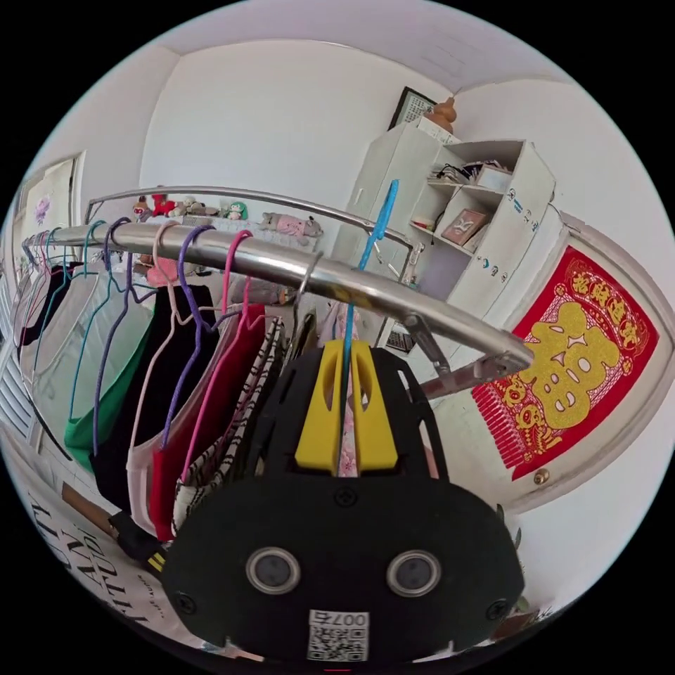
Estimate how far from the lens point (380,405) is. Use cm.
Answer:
8 centimetres
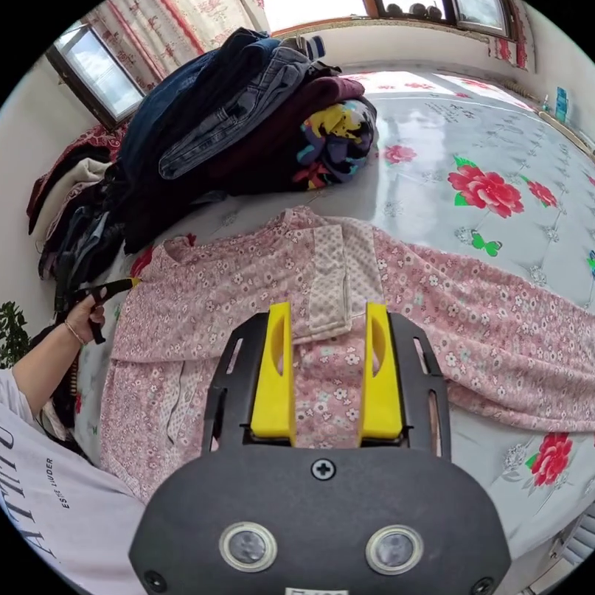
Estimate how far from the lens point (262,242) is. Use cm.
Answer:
29 centimetres
